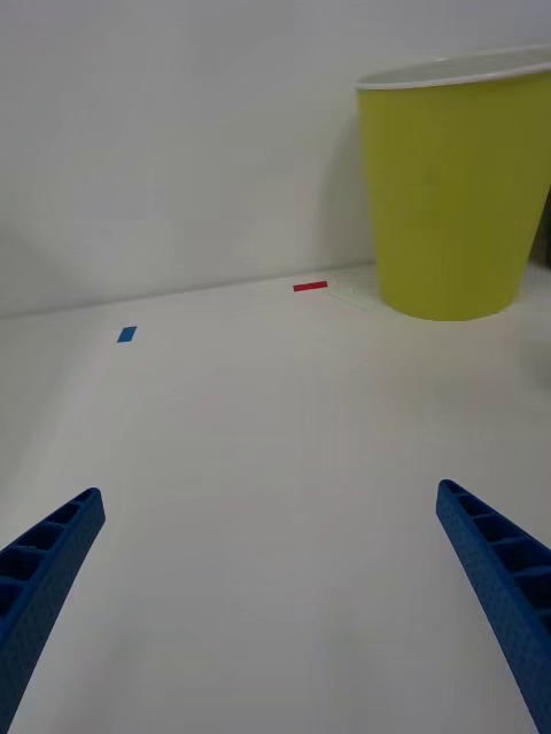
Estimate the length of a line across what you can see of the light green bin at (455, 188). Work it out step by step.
Actual span ≈ 28.6 cm
Opposite edges: (452, 59), (474, 319)
Apparent span = sqrt((474 - 452)^2 + (319 - 59)^2) = 261 px
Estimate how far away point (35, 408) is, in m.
0.472
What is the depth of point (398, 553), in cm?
27.0
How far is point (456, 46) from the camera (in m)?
0.487
